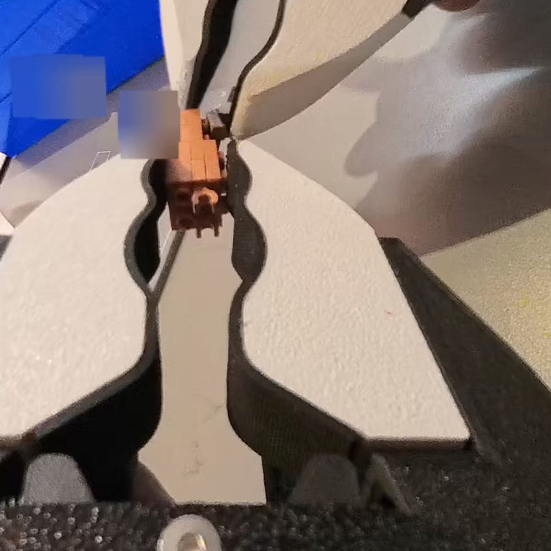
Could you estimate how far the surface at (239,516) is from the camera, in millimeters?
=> 56 millimeters from the camera.
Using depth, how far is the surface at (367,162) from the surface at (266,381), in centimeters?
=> Estimated: 14.1 centimeters.
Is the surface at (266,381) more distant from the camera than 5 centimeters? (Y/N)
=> Y
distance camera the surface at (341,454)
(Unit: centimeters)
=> 6.9 centimeters.
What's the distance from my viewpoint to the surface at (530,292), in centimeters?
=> Close to 14.9 centimeters.
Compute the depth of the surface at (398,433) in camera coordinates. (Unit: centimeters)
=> Somewhere near 7.0 centimeters.
